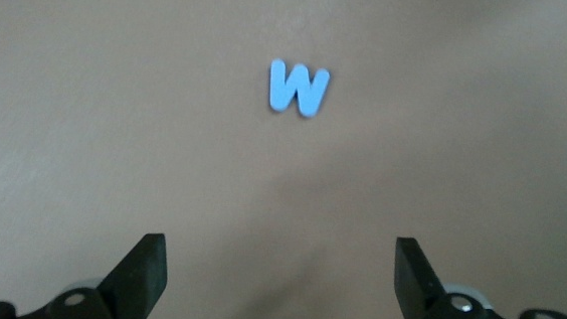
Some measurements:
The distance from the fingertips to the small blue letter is 11 cm.
